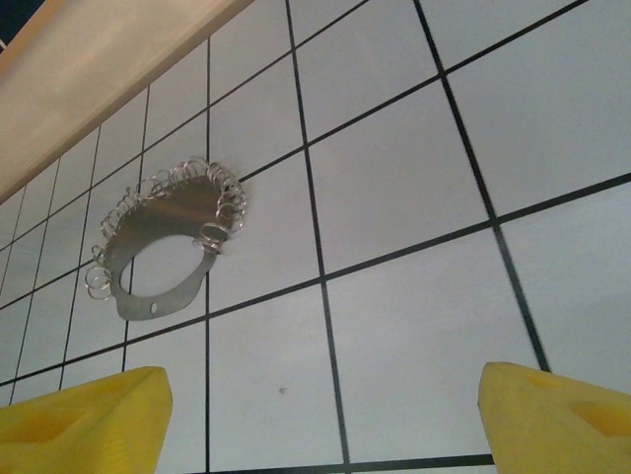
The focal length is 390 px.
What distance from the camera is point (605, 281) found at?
157mm

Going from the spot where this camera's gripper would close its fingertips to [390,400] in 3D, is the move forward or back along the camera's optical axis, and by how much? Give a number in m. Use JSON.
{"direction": "forward", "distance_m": 0.097}

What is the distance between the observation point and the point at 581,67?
0.188 meters

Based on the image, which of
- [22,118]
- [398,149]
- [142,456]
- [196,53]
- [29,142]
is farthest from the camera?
[29,142]

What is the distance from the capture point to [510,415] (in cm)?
8.0

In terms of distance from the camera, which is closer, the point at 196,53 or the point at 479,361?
the point at 479,361

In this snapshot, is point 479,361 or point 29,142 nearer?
point 479,361

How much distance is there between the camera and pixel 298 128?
287 mm

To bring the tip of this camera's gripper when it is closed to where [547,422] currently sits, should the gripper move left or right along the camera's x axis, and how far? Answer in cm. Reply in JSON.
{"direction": "right", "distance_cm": 3.8}

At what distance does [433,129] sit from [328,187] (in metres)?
0.073

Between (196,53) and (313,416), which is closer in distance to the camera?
(313,416)

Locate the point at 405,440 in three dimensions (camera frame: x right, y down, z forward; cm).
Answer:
(4.2, 9.3, 18.1)

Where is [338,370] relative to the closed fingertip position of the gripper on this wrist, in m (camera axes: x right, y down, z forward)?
(0.011, 0.036, 0.118)

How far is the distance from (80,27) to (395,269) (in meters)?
0.431

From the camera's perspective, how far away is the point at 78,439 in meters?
0.061

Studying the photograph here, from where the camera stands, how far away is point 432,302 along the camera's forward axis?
0.194m

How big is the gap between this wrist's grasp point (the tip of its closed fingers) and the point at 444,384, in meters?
0.108

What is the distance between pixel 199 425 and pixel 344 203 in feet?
0.565

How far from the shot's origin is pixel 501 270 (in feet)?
0.592

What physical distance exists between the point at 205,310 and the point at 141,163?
0.680ft

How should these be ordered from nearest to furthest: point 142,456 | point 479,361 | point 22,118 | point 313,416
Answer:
point 142,456, point 479,361, point 313,416, point 22,118

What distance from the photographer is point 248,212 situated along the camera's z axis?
290 millimetres

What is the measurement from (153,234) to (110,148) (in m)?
0.178

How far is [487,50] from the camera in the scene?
0.721 ft

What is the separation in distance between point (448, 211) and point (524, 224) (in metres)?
0.037

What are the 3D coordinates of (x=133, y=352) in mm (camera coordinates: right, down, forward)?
(-149, 91, 317)

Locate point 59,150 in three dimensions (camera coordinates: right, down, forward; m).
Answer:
(-0.370, -0.131, 0.558)
